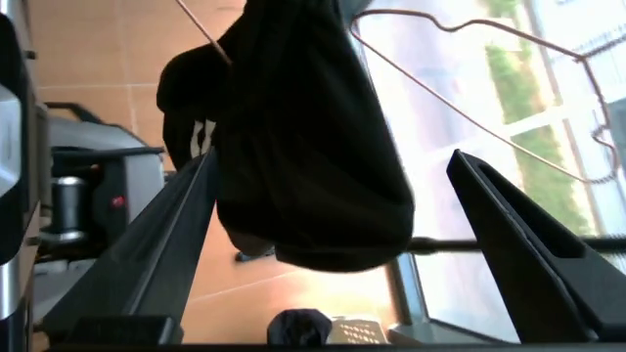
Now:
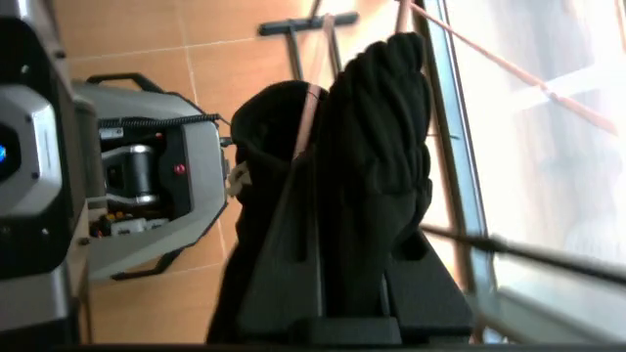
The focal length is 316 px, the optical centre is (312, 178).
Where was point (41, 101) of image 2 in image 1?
[8, 93]
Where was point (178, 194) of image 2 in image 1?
[113, 228]
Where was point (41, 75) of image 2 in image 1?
[11, 70]
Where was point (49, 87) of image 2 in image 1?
[17, 83]
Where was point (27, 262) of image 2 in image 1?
out of view
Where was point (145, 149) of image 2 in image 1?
[76, 181]
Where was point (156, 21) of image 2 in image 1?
[99, 58]
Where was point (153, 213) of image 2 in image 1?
[78, 253]
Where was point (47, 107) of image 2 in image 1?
[14, 100]
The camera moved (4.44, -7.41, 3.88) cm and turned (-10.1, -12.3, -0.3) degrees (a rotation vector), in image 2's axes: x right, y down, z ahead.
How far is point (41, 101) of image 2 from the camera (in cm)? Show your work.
Match in image 1: (8, 93)
Lens distortion: too large to triangulate
Depth ≈ 34.6 cm
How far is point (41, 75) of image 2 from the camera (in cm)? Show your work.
Match in image 1: (11, 70)
Lens distortion: too large to triangulate
Depth ≈ 34.9 cm
